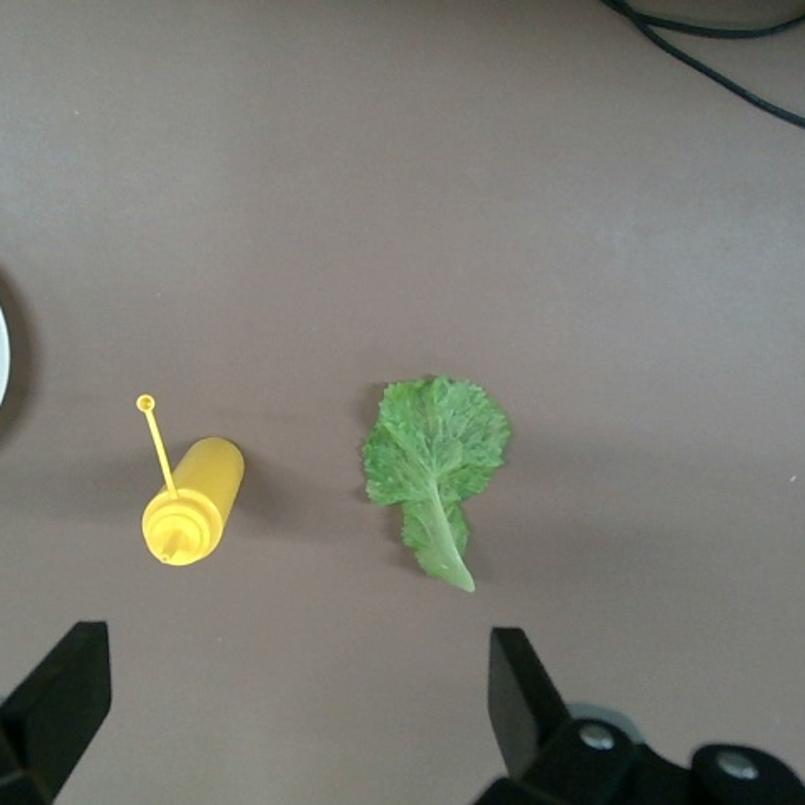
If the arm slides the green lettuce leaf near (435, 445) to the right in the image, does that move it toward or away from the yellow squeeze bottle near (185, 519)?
Away from
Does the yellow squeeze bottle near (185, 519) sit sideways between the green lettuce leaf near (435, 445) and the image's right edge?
No
